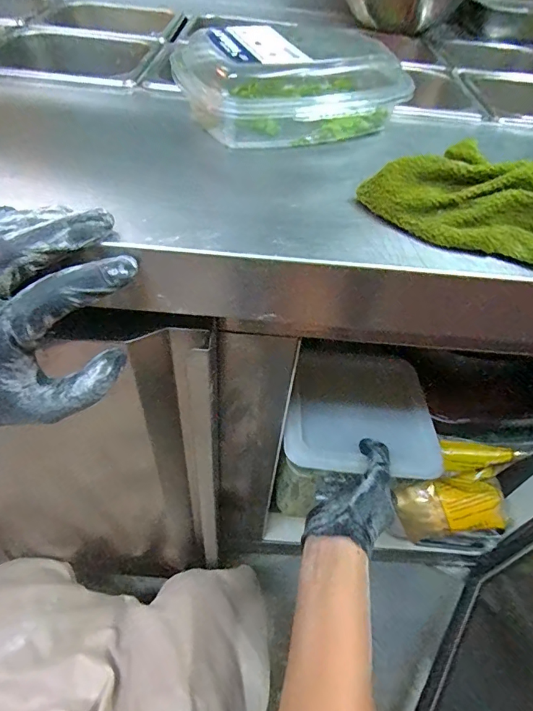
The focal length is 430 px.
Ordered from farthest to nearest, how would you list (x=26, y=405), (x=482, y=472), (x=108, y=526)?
(x=108, y=526), (x=482, y=472), (x=26, y=405)

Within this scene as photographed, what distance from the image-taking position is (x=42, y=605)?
586 millimetres

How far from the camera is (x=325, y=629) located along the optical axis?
358 millimetres

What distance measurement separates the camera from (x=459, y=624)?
2.278 ft

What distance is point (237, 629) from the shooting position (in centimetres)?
56.5

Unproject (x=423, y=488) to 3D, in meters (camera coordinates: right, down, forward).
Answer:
(0.237, 0.201, 0.646)

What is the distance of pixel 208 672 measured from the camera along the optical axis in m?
0.50

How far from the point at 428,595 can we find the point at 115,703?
633mm

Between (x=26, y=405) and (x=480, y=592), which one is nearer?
(x=26, y=405)

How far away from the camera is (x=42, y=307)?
22.7 cm

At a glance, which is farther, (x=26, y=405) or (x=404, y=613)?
(x=404, y=613)

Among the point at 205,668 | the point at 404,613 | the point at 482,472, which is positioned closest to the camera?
the point at 205,668

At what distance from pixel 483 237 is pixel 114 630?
68.7 cm

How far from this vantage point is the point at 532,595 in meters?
0.58

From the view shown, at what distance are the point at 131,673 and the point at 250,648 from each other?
0.15 meters

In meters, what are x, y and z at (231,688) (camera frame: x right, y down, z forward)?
(-0.041, 0.389, 0.498)

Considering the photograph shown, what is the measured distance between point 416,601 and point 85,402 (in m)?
0.86

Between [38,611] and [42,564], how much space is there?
0.08 m

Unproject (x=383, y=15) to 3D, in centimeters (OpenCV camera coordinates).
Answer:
(16.9, -49.2, 61.7)

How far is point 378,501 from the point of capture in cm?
42.5

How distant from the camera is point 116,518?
69.0cm

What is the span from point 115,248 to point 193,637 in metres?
0.48

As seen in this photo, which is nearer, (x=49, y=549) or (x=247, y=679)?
(x=247, y=679)
